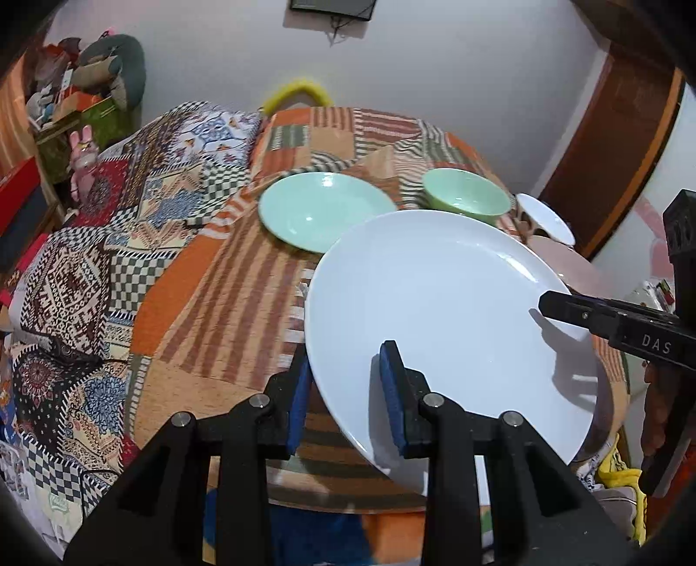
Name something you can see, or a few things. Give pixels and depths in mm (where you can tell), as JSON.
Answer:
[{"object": "patchwork-covered table", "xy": [209, 314], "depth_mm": 237}, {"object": "large white plate", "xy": [443, 304], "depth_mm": 150}, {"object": "patterned quilt", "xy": [87, 243]}, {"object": "brown door", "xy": [609, 152]}]

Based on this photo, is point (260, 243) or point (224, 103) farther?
point (224, 103)

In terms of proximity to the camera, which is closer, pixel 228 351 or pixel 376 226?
pixel 376 226

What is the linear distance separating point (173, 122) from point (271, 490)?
31.06 inches

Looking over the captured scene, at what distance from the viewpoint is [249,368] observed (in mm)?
201

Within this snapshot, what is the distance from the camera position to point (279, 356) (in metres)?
0.212

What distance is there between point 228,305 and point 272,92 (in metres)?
1.345

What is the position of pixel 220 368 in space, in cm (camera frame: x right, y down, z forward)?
(-10.8, 7.3, 19.7)

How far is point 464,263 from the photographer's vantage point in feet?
0.554

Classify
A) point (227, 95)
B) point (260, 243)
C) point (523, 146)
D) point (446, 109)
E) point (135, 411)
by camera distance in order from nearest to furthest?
1. point (135, 411)
2. point (260, 243)
3. point (227, 95)
4. point (446, 109)
5. point (523, 146)

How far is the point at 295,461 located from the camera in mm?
153

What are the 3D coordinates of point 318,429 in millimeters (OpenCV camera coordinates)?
(-23, 108, 174)

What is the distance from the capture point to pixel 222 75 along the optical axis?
3.063ft

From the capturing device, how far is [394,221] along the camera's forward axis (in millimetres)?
167

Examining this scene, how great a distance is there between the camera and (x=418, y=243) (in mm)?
167

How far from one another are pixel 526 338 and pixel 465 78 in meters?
1.713

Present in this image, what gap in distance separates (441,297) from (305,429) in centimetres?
13.3

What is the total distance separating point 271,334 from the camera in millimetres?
224
